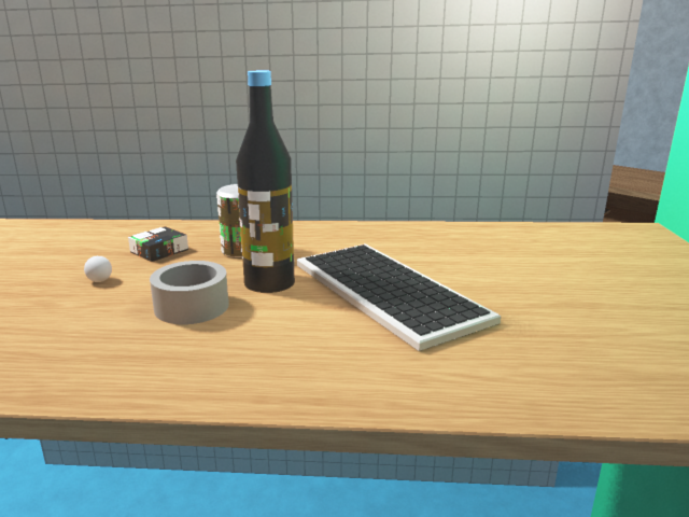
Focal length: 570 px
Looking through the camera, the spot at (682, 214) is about one thousand thirty-four millimetres away.
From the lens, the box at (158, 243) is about nine hundred twenty-four millimetres away.
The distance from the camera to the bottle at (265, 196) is seven hundred sixty-three millimetres.
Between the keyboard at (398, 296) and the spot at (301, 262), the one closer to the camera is the keyboard at (398, 296).
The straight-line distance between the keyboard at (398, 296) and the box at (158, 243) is four hundred fourteen millimetres.
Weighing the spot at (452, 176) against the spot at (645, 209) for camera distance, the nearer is the spot at (452, 176).
